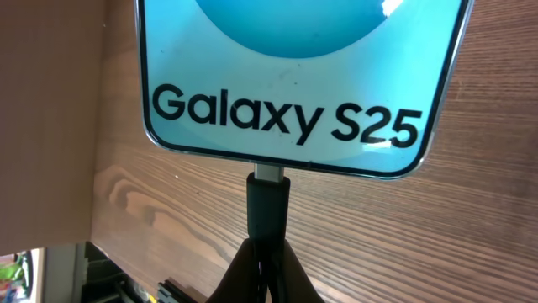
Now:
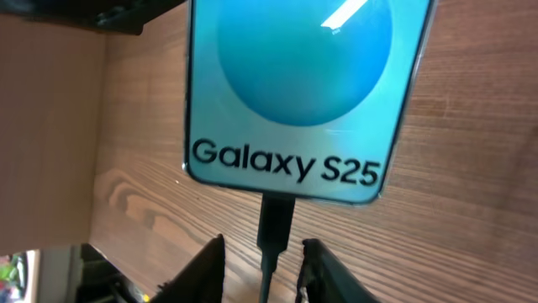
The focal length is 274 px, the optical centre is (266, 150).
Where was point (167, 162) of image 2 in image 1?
[166, 156]
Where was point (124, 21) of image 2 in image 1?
moved
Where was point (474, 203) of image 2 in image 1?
[490, 190]
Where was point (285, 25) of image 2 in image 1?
out of view
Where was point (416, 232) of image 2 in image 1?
[427, 223]
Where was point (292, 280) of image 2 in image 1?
hidden
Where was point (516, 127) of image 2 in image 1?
[537, 107]
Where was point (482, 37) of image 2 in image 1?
[497, 10]
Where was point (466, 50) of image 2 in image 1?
[480, 26]
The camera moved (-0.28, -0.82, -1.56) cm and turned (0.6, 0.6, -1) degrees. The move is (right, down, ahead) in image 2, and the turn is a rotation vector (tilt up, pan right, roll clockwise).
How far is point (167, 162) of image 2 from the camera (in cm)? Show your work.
In image 1: (166, 156)
Lens distortion: small
Corrected for the turn = (166, 156) rotated by (-0.6, -0.6, 1) degrees = (163, 157)
Disparity in y = 157 - 162 = -5 px, too small to triangulate
Estimated depth: about 54.1 cm
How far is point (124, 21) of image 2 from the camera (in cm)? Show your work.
In image 1: it moved, so can't triangulate
Estimated depth: about 9.9 cm
